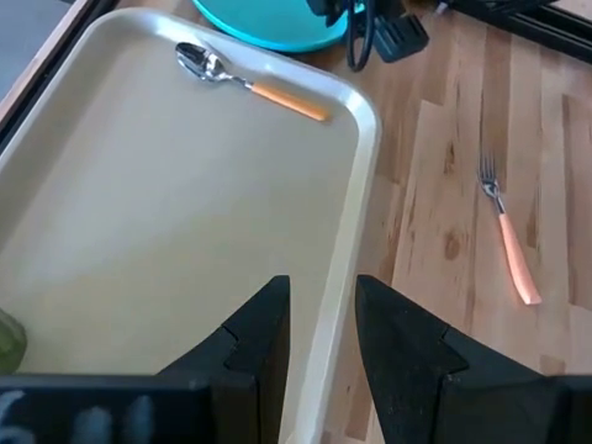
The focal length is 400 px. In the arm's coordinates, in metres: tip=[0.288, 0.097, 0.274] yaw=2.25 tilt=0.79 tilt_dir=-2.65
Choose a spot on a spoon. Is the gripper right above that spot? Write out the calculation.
Spoon: at (199, 61)
Going straight down, the gripper lands at: (248, 372)
Offset right in the picture: about -0.073 m
Offset up in the picture: about 0.334 m
Picture right, in the arm's axes = (cos(yaw), sin(yaw)) = (cos(2.25), sin(2.25)) = (-0.628, 0.778)
Picture up, in the arm's axes = (-sin(yaw), cos(yaw)) = (-0.778, -0.628)
Move = offset right * picture right + offset up * picture up = -0.073 * (-0.628, 0.778) + 0.334 * (-0.778, -0.628) = (-0.214, -0.267) m
New position = tip + move = (0.288, 0.097) + (-0.214, -0.267) = (0.074, -0.170) m
Length of the move = sqrt((-0.214)^2 + (-0.267)^2) = 0.342 m
Lined up (within 0.02 m)? 0.342 >= 0.02, so no
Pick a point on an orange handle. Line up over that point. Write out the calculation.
Orange handle: at (517, 264)
Going straight down, the gripper lands at: (248, 372)
Offset right in the picture: about 0.310 m
Offset up in the picture: about 0.123 m
Picture right, in the arm's axes = (cos(yaw), sin(yaw)) = (cos(2.25), sin(2.25)) = (-0.628, 0.778)
Picture up, in the arm's axes = (-sin(yaw), cos(yaw)) = (-0.778, -0.628)
Move = offset right * picture right + offset up * picture up = 0.310 * (-0.628, 0.778) + 0.123 * (-0.778, -0.628) = (-0.290, 0.164) m
New position = tip + move = (0.288, 0.097) + (-0.290, 0.164) = (-0.002, 0.261) m
Length of the move = sqrt((-0.290)^2 + 0.164^2) = 0.333 m
Lined up before moving (within 0.02 m)? 0.333 >= 0.02, so no
